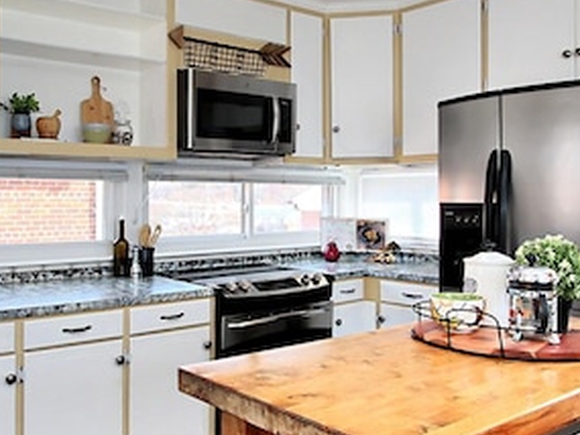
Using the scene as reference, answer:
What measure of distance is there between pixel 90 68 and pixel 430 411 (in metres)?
2.67

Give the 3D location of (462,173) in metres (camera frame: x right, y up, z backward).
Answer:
(0.81, 0.21, -3.23)

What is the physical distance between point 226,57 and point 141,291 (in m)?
1.45

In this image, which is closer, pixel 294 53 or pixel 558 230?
pixel 558 230

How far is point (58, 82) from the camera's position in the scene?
310cm

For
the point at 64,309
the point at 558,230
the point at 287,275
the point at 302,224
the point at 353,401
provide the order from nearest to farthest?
the point at 353,401 < the point at 64,309 < the point at 558,230 < the point at 287,275 < the point at 302,224

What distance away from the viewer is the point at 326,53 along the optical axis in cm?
404

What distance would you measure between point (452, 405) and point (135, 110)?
2.66 metres

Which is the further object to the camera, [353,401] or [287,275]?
[287,275]

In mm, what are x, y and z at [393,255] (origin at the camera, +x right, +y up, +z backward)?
(656, -253, -4319)

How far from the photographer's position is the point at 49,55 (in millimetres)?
2988

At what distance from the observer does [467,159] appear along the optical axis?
3.21 m

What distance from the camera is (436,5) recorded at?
3878 millimetres

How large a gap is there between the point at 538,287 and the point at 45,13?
8.43 feet

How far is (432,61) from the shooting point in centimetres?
389

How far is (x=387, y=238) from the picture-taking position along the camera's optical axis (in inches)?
173

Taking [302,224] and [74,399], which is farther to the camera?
[302,224]

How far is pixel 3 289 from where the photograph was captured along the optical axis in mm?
2754

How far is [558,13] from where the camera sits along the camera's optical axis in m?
3.42

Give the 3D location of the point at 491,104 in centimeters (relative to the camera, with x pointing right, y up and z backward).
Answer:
(91, 52, -311)

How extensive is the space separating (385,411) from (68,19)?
271 centimetres

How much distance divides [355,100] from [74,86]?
1.77 meters

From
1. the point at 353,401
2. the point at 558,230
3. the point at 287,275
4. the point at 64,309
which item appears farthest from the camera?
the point at 287,275
